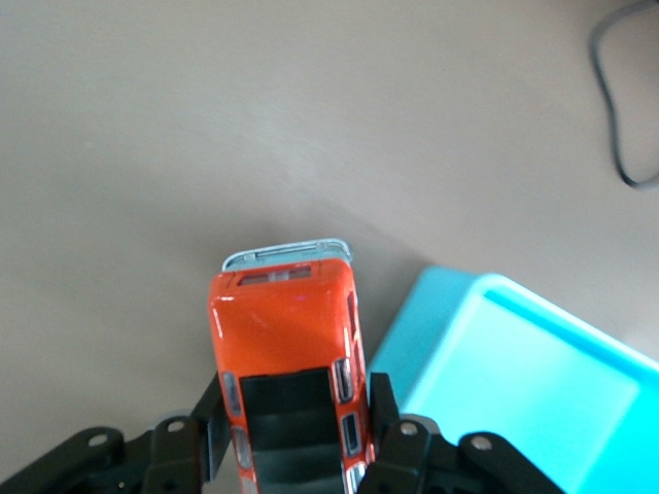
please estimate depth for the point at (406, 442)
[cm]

Looks like 10.9 centimetres.

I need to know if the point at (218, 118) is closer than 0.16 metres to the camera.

no

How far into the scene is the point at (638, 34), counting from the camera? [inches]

Depth: 12.3 inches.

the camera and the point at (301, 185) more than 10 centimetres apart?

yes

